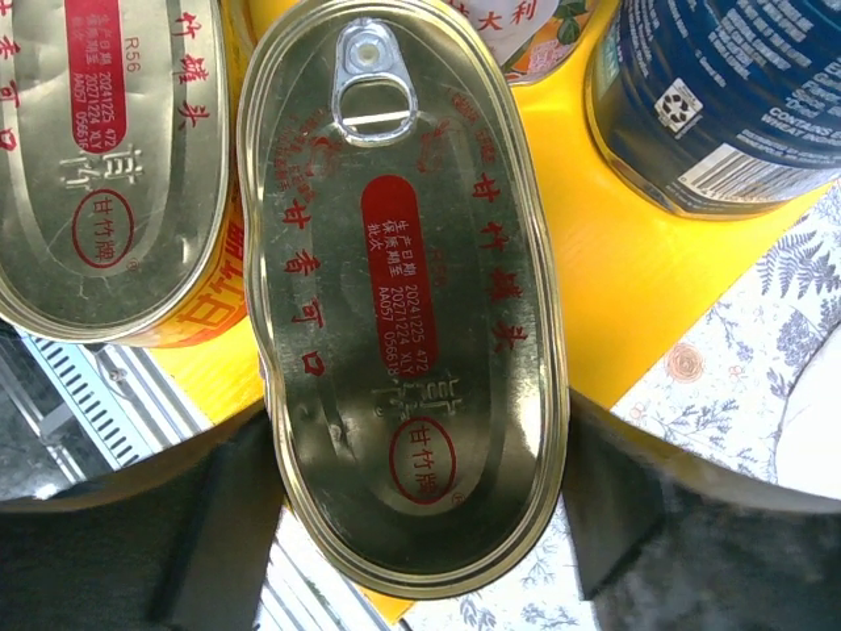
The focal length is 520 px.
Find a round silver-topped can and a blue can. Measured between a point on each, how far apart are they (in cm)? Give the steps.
Round silver-topped can: at (401, 289), depth ≈ 10.5 cm
Blue can: at (714, 95), depth ≈ 11.5 cm
Difference in the image plane ≈ 8.3 cm
Depth difference = 11.5 - 10.5 = 1.0 cm
Total distance = √(difference in the image plane² + depth difference²) = √(8.3² + 1.0²) = 8.4 cm
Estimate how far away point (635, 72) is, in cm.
13.4
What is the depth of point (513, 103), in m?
0.112
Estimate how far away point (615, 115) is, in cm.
15.1
